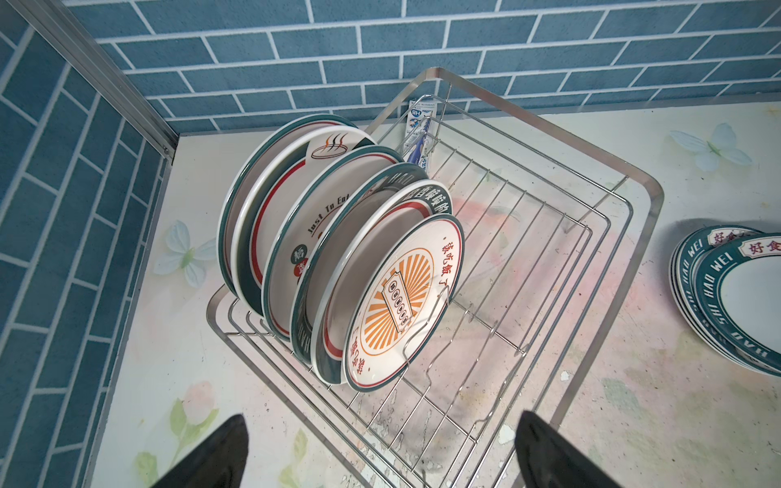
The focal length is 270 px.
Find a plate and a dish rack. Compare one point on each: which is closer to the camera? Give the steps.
Plate: pixel (410, 290), depth ≈ 27.7 cm
Dish rack: pixel (557, 222), depth ≈ 40.9 cm
Compare the depths: 27.7 < 40.9
Closer to the camera: plate
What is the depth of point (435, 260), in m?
0.288
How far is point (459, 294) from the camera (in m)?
0.377
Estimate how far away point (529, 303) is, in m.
0.369
